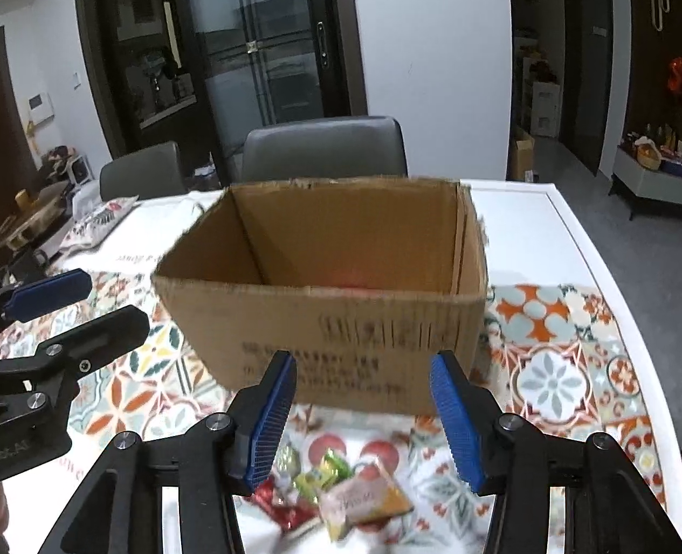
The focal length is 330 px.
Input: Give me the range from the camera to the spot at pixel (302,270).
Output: Approx. 14.6 inches.
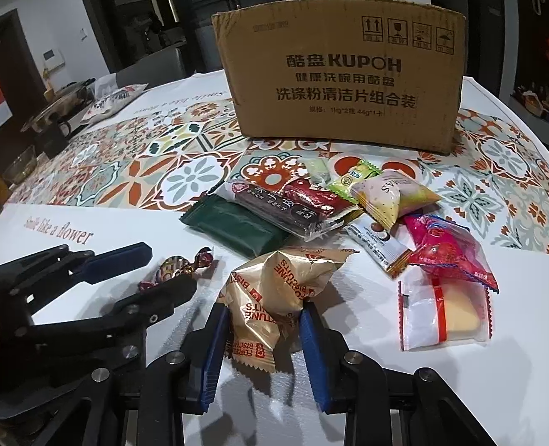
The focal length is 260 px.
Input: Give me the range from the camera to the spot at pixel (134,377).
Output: Approx. 2.5 inches.
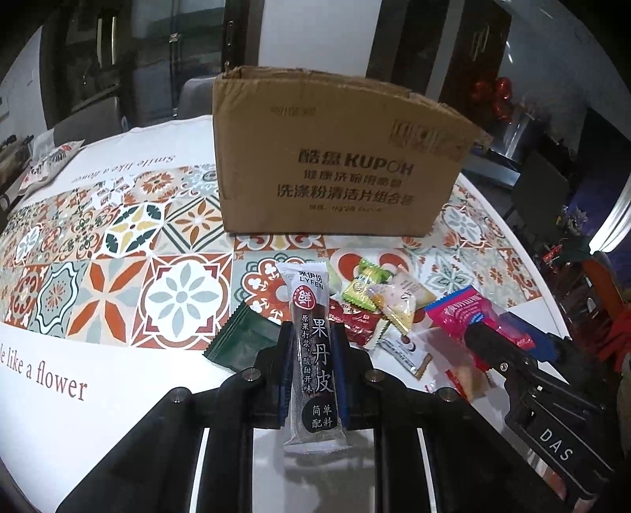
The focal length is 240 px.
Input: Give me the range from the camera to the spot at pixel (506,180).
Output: Approx. 82.3 inches.
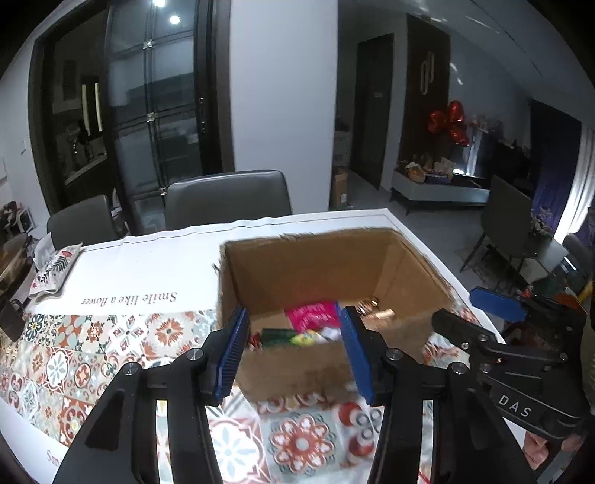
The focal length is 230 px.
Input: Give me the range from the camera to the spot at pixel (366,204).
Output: Approx. 93.2 inches.
